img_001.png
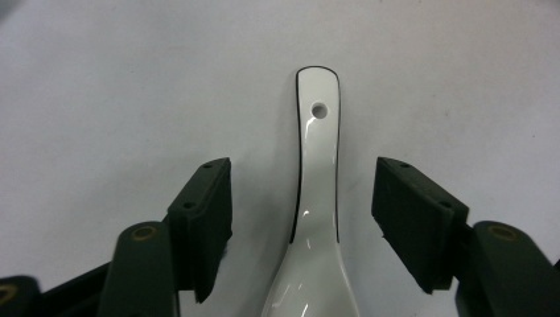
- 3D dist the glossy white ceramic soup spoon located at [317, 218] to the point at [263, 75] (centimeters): 6.2
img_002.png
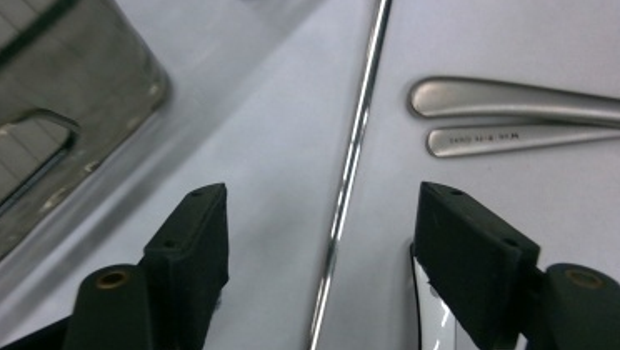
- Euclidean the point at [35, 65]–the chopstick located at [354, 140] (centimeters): 11.1
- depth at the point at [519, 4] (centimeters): 16.7
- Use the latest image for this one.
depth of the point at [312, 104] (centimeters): 15.4
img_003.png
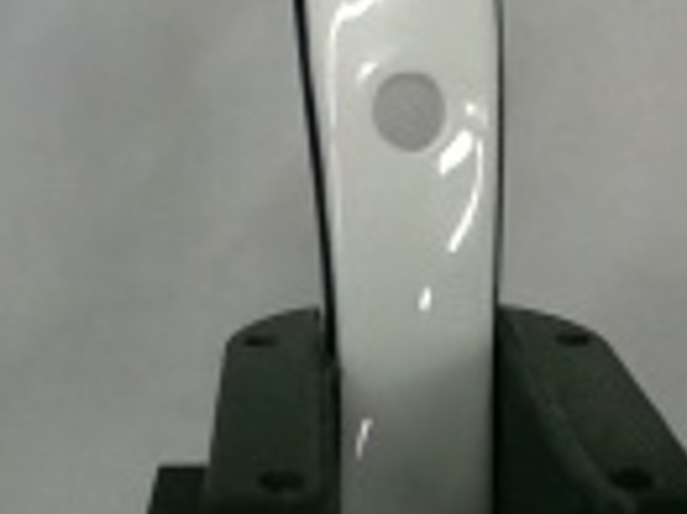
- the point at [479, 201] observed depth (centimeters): 8.6
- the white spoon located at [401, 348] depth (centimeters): 8.6
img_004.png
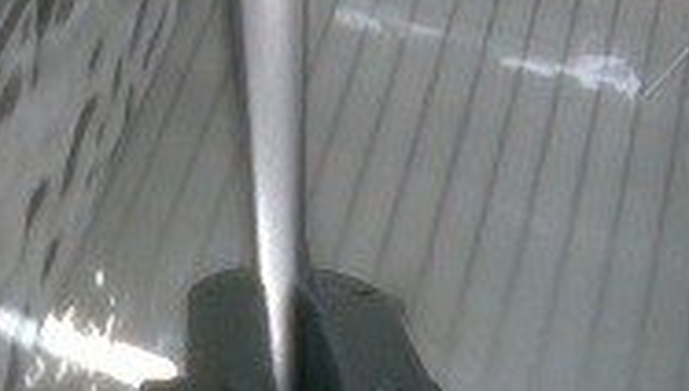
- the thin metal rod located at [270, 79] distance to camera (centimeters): 9.5
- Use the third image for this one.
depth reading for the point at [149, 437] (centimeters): 12.7
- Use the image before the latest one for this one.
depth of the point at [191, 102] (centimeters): 13.1
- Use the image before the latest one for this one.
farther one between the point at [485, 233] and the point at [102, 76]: point at [102, 76]
